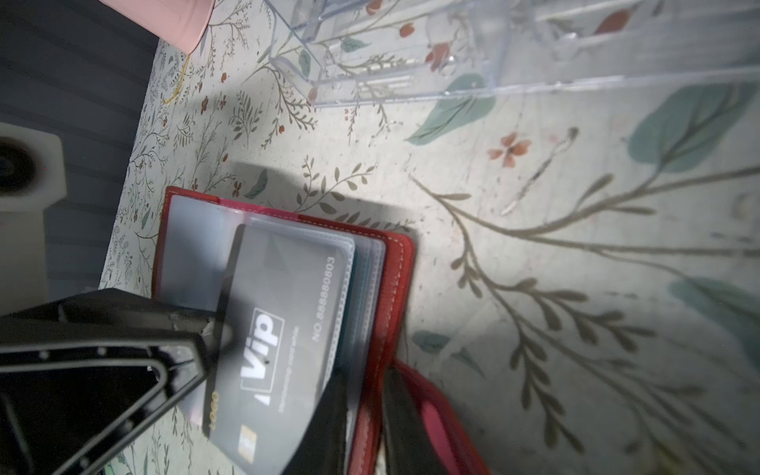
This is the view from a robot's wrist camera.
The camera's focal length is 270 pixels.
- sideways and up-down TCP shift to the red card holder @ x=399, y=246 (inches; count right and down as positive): 0.4, -1.6
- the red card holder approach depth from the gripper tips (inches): 0.9
